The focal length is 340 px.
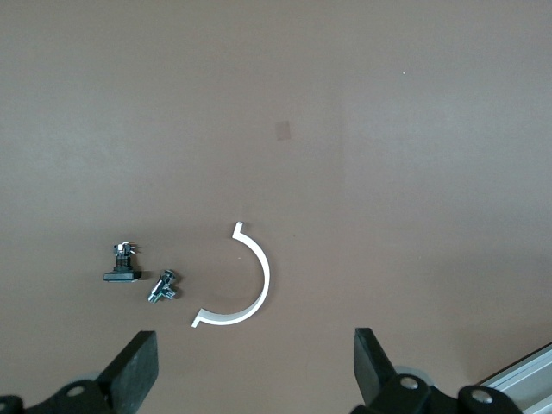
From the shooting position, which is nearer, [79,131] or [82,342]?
[79,131]

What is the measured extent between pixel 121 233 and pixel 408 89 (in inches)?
20.93

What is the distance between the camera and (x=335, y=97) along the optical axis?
0.537 meters

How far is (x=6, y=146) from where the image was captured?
55.0 cm

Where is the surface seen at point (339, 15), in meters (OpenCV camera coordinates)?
(0.096, -0.307, 0.523)

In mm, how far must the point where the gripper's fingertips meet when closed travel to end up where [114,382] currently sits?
68

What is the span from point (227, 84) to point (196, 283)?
1.102 feet

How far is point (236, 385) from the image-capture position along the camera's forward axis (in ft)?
1.953

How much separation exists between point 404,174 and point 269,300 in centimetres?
31.2

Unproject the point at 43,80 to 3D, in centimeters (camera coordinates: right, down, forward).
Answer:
(-38.1, -21.1, 53.7)

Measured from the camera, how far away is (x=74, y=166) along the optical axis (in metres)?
0.553

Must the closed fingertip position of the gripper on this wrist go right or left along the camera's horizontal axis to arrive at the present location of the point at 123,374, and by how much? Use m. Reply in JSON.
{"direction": "left", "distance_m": 0.045}

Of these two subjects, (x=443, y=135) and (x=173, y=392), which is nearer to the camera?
(x=443, y=135)

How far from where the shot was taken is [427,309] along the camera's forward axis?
57.7 centimetres

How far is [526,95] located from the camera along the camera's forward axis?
0.535 meters

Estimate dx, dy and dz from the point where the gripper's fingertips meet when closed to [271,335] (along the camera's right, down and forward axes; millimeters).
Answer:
(-3, 156, 420)

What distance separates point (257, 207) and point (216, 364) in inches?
11.45

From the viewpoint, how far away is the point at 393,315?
579 millimetres

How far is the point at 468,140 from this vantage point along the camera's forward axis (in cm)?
54.4

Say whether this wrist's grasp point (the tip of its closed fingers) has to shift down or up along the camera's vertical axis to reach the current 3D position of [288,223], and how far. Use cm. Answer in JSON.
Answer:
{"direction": "up", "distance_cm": 4.0}

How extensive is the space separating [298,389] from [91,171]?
1.711ft

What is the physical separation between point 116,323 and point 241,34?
0.531m

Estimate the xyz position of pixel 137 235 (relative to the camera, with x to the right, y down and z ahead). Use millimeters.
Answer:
(-240, 41, 566)

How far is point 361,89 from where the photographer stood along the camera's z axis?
21.09 inches
